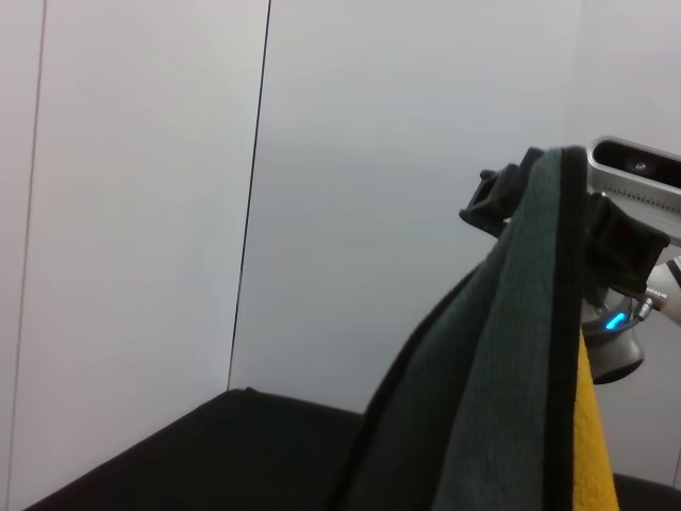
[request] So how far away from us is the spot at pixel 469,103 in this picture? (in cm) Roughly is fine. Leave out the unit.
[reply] 81
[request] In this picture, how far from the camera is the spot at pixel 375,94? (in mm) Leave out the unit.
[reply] 829
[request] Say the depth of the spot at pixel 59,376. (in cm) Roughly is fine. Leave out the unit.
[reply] 57
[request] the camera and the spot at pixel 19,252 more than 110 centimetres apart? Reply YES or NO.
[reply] NO
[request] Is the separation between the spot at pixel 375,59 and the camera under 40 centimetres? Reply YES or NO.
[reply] NO
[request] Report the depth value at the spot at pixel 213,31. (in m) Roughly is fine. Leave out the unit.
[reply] 0.72
